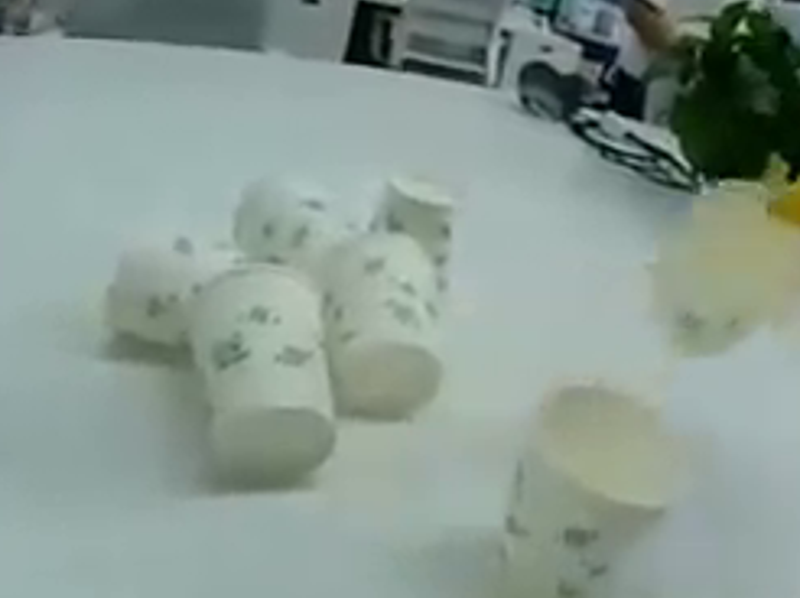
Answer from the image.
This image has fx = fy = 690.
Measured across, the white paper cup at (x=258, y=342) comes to 5 cm.
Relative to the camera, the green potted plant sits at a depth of 71 cm.
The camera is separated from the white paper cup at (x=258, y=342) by 30 cm.
